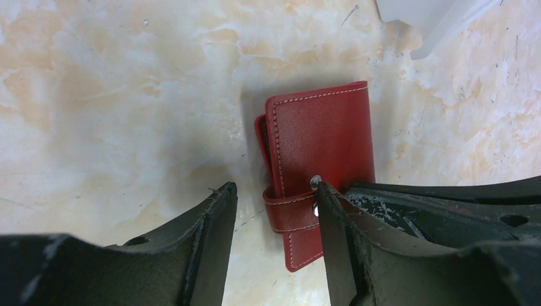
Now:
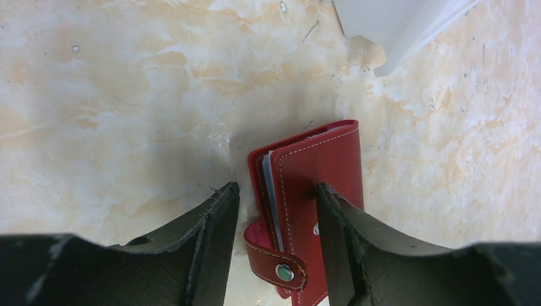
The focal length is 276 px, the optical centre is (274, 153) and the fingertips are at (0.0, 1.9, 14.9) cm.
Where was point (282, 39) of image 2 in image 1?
[323, 22]
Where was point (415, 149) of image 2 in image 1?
[443, 137]
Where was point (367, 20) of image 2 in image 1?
[404, 6]
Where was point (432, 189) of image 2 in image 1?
[459, 178]
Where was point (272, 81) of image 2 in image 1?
[312, 62]
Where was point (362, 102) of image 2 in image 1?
[395, 86]
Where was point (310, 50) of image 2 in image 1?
[348, 33]
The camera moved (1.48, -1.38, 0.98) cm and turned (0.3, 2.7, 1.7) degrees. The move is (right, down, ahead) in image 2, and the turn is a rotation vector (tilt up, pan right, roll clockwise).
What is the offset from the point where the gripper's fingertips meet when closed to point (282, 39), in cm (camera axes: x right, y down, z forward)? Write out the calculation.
Match in image 1: (323, 22)
Lens distortion: small
Corrected for the turn = (323, 22) rotated by (-0.3, -2.7, -1.7) degrees = (306, 23)
Shift in x = 306 − 282 = 24 px
Pixels from centre = 306 − 274 = 32 px
Depth = (focal length × move right − pixels from centre × move ahead) ÷ shift = (276 × 1.48 − 32 × 0.98) ÷ 24 = (408.48 − 31.36) ÷ 24 = 377.12 ÷ 24 = 15.7 cm
Right of the camera = (x − centre x) × depth ÷ focal length = (282 − 274) × 15.7 ÷ 276 = 0.5 cm
Down from the camera = (y − centre y) × depth ÷ focal length = (39 − 153) × 15.7 ÷ 276 = -6.5 cm
Offset = (right, down, depth) − fingertips = (0.5, -6.5, 15.7) − (0.0, 1.9, 14.9) = (0.5, -8.4, 0.8) cm
If I closed now, would that point be between the fingertips? no
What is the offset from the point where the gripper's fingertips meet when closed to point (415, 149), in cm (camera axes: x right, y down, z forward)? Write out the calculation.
Match in image 1: (443, 137)
Lens distortion: small
Corrected for the turn = (443, 137) rotated by (-0.3, -2.7, -1.7) degrees = (425, 134)
Shift in y = 134 − 149 = -15 px
Pixels from centre = 134 − 153 = -19 px
Depth = (focal length × move down − pixels from centre × move ahead) ÷ shift = (276 × (-1.38) − (-19) × 0.98) ÷ (-15) = (-380.88 − (-18.62)) ÷ (-15) = -362.26 ÷ (-15) = 24.2 cm
Right of the camera = (x − centre x) × depth ÷ focal length = (415 − 274) × 24.2 ÷ 276 = 12.4 cm
Down from the camera = (y − centre y) × depth ÷ focal length = (149 − 153) × 24.2 ÷ 276 = -0.4 cm
Offset = (right, down, depth) − fingertips = (12.4, -0.4, 24.2) − (0.0, 1.9, 14.9) = (12.4, -2.3, 9.3) cm
If I closed now, would that point be between the fingertips? no
